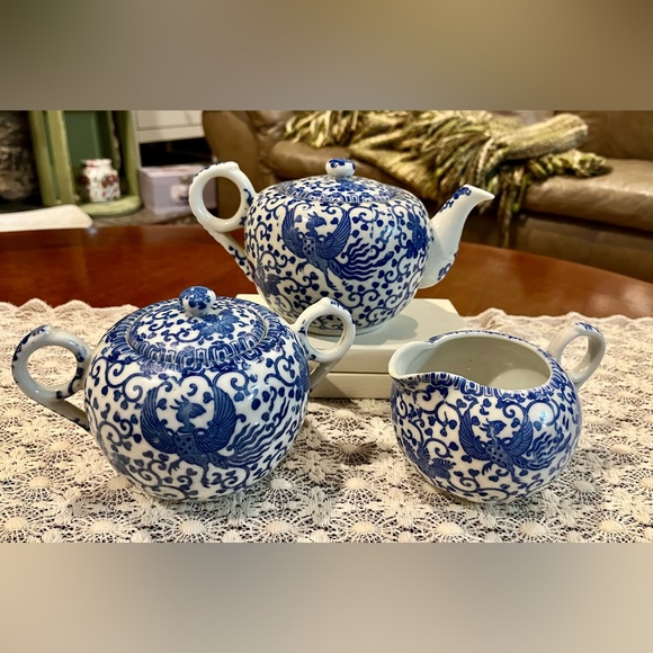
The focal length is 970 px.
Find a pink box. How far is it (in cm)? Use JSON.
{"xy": [171, 188], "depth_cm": 238.0}
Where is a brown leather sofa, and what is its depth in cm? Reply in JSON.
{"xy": [547, 205], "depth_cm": 192.9}
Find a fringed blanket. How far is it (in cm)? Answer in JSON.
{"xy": [456, 151], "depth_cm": 195.9}
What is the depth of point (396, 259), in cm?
101.6
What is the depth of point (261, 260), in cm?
103.6
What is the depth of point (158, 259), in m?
1.32
